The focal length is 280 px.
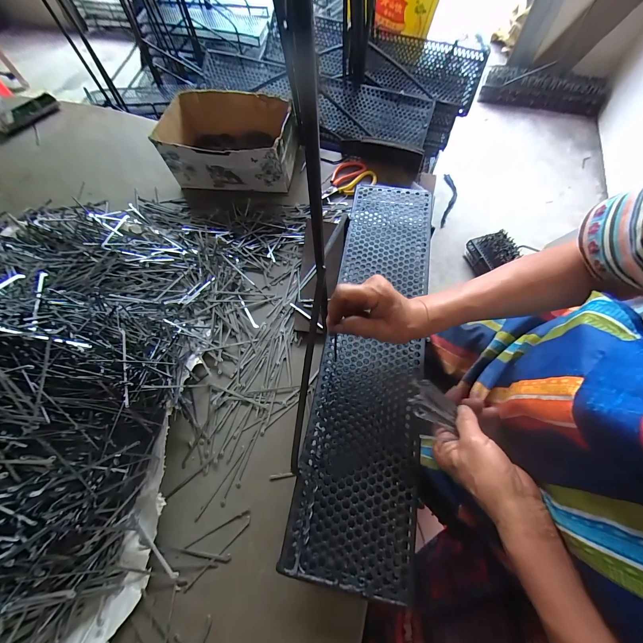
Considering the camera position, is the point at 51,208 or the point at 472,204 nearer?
the point at 51,208

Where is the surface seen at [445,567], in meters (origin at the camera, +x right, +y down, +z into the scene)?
(0.173, 0.342, 0.396)

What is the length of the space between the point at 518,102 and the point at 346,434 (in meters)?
2.19

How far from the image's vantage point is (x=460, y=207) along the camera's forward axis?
4.531 feet

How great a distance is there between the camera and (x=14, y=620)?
12.49 inches

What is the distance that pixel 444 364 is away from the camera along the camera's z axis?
1.638 ft

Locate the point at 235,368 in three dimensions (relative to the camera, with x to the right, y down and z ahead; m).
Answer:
(-0.150, 0.083, 0.500)

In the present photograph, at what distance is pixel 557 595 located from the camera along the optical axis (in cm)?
22.4

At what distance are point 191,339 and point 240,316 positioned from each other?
0.09 meters

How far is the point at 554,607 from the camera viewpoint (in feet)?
0.73

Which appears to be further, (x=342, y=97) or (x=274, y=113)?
(x=342, y=97)

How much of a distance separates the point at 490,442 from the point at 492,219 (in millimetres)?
1387

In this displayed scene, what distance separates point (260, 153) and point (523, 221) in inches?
53.52

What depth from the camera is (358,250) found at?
49.0 centimetres

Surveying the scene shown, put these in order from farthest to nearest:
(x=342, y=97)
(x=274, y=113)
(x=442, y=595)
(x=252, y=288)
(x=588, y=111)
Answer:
(x=588, y=111), (x=342, y=97), (x=274, y=113), (x=252, y=288), (x=442, y=595)

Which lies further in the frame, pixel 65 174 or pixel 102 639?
pixel 65 174

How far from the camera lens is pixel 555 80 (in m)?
1.51

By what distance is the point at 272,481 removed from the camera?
1.391ft

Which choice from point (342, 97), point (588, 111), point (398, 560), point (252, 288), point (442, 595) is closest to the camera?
point (398, 560)

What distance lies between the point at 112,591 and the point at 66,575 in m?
0.06

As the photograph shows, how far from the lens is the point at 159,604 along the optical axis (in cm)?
37.1

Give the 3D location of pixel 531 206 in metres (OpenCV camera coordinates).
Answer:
(1.010, -0.555, 1.370)

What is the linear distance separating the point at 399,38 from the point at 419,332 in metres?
0.95
